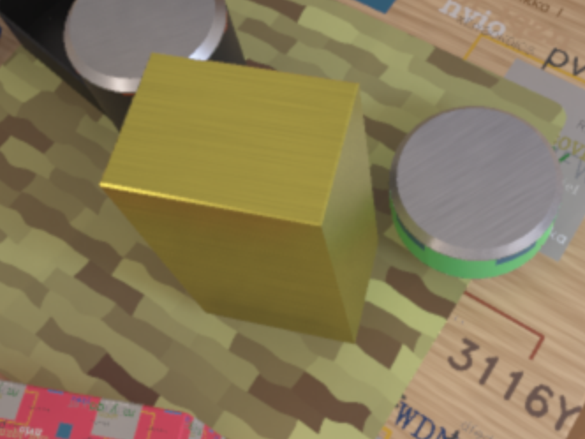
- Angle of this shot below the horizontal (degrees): 65°
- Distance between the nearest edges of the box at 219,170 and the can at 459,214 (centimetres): 1.0 cm
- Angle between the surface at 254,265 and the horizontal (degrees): 90°
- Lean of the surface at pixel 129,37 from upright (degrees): 90°
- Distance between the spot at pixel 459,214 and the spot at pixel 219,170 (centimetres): 14.9 cm
